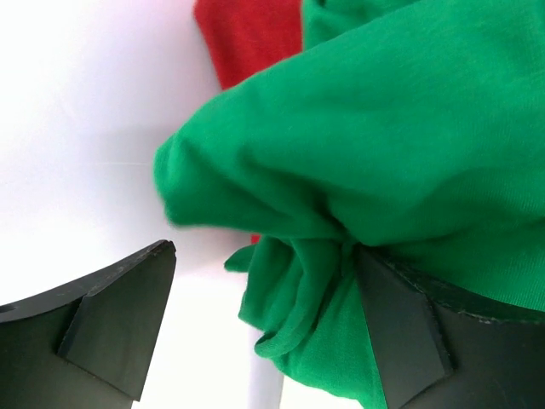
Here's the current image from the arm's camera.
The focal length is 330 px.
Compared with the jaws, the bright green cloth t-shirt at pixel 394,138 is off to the right.
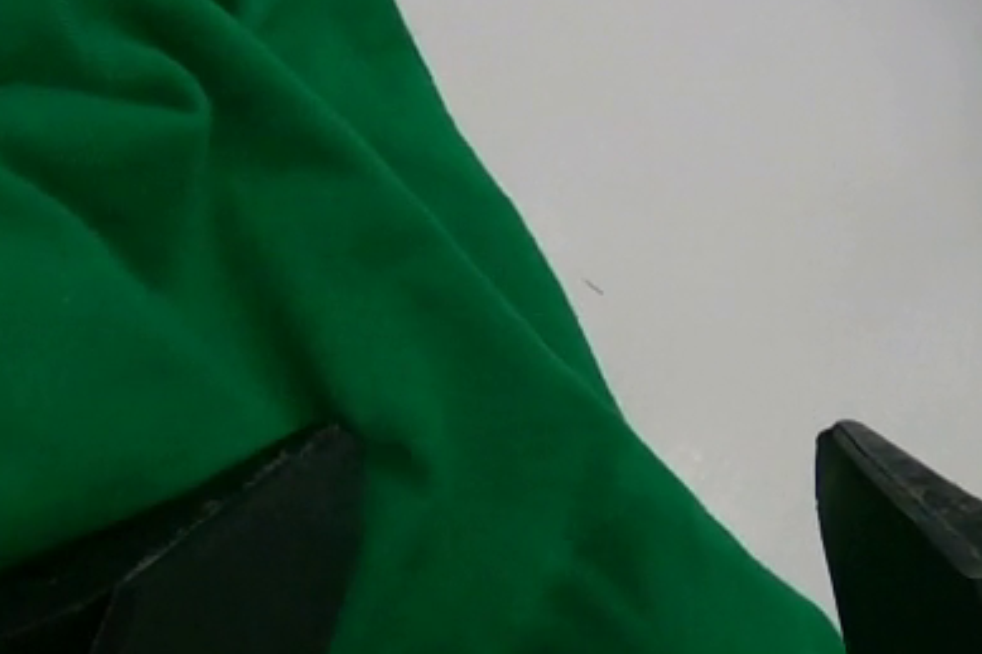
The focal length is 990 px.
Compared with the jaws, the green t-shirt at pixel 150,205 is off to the left.
